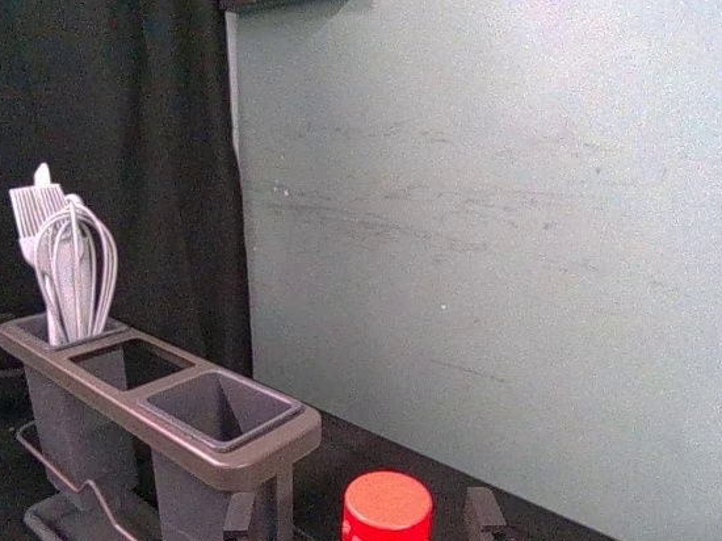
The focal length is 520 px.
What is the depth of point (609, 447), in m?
0.67
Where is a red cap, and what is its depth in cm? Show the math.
Pixel: (386, 521)
Edges: (343, 523), (429, 530)
Span in pixels = sqrt((429 - 343)^2 + (530 - 523)^2) = 86 px
True span ≈ 2.9 cm
Depth = focal length * true span / span in pixels = 520 * 2.9 / 86 = 17.5 cm
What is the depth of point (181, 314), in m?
1.03
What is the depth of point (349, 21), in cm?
75.5
